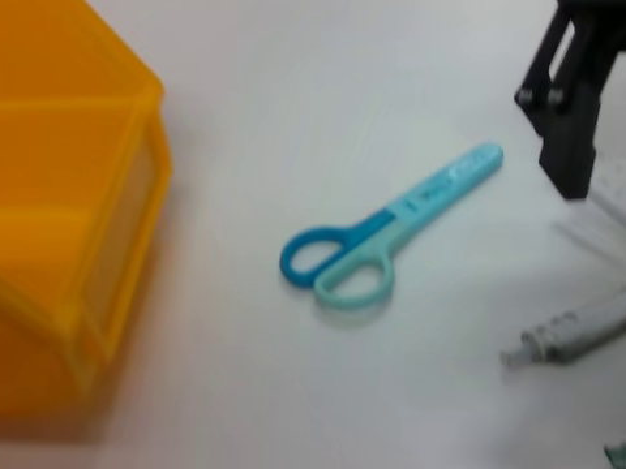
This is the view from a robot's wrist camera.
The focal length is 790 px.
Is the pen located at (x=608, y=322) or is the bin located at (x=22, y=177) the farther one from the camera?
=> The bin.
Is the surface at (x=329, y=29) or is the scissors located at (x=393, y=231) the farther one from the camera?
=> The surface at (x=329, y=29).
Is the surface at (x=286, y=461) or is the surface at (x=115, y=130) the farther one from the camera?
=> The surface at (x=115, y=130).
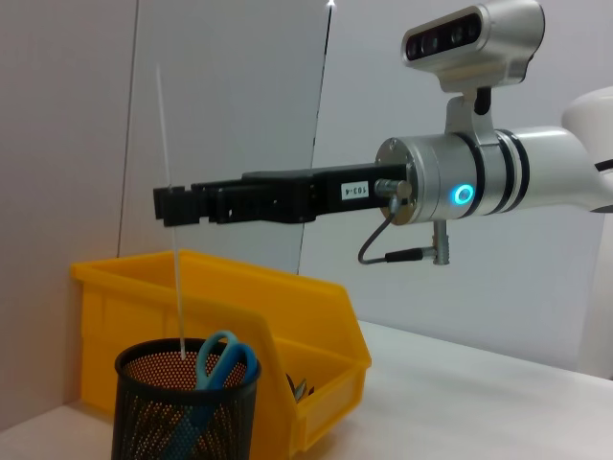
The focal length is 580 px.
Is the surface at (x=131, y=211) or is the surface at (x=159, y=377) the farther one from the camera?
=> The surface at (x=131, y=211).
Is the holder located at (x=187, y=403) or is the surface at (x=64, y=403) the farther one from the camera?
=> The surface at (x=64, y=403).
Is the surface at (x=539, y=89) or is the surface at (x=64, y=171) the farther one from the camera?
=> The surface at (x=539, y=89).
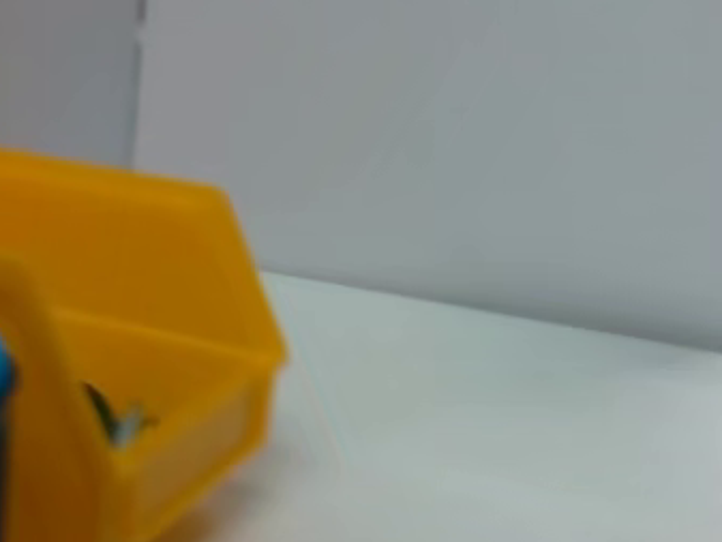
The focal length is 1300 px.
Is the yellow bin located at (x=43, y=318) or is the surface at (x=161, y=196) the farther one from the camera?
=> The surface at (x=161, y=196).
Is the surface at (x=433, y=365) or is the surface at (x=283, y=352) the farther one from the camera?
=> The surface at (x=433, y=365).
Is the surface at (x=712, y=386) or is the surface at (x=256, y=412) the farther one from the camera?
=> The surface at (x=712, y=386).
